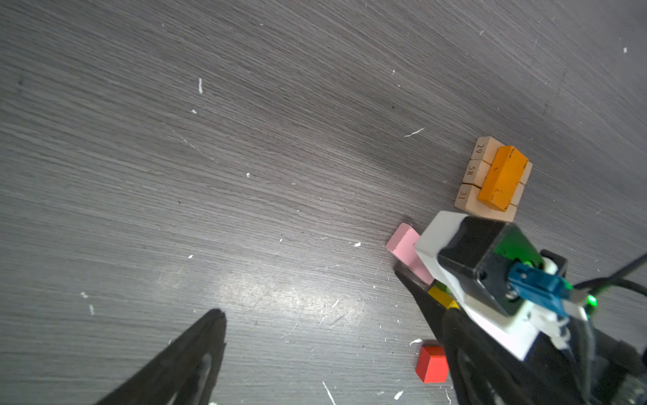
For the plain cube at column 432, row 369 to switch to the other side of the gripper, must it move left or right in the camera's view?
left
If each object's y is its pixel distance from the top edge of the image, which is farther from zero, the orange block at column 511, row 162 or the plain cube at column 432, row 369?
the plain cube
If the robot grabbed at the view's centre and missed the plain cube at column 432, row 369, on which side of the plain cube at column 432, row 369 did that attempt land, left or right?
left
